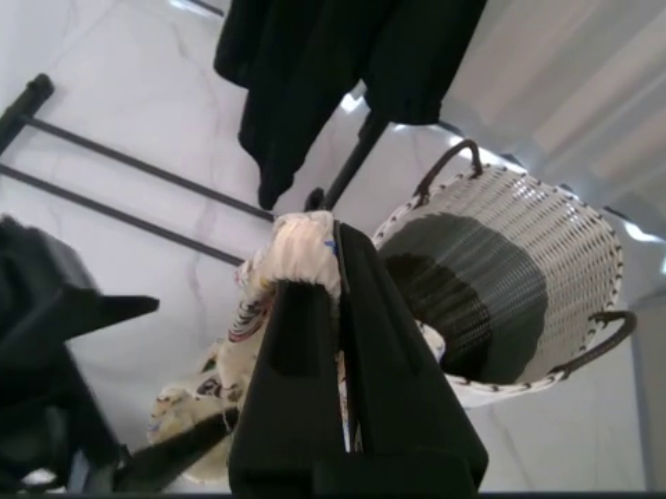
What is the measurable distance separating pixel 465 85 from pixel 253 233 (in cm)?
72.1

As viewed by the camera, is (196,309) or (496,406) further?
(496,406)

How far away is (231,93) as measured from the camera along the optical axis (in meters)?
1.205

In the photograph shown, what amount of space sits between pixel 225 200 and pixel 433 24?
2.477ft

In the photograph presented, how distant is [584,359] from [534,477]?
0.574 metres

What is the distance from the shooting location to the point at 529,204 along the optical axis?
831mm

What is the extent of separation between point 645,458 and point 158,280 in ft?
3.998

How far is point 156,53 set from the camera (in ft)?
3.863

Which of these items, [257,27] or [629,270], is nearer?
[257,27]

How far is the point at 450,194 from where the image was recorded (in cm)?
80.3

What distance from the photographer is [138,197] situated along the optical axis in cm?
98.2

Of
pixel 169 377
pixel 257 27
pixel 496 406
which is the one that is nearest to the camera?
pixel 257 27

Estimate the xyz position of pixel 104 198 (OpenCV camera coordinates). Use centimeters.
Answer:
(-50.8, -11.3, 95.4)

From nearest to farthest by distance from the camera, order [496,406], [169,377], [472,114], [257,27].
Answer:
[257,27] < [169,377] < [496,406] < [472,114]

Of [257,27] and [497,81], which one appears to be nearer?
[257,27]

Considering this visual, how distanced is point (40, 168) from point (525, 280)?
41.42 inches

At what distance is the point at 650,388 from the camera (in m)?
1.217

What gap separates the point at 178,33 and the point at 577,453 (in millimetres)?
1480

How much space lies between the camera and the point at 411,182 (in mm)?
1276

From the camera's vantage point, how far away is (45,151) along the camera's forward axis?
952 mm

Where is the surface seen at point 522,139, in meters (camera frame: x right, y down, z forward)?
(0.545, -0.321, 1.365)

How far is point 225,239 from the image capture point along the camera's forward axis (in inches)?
39.91

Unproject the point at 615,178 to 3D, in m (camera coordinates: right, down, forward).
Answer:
(0.786, -0.200, 1.336)
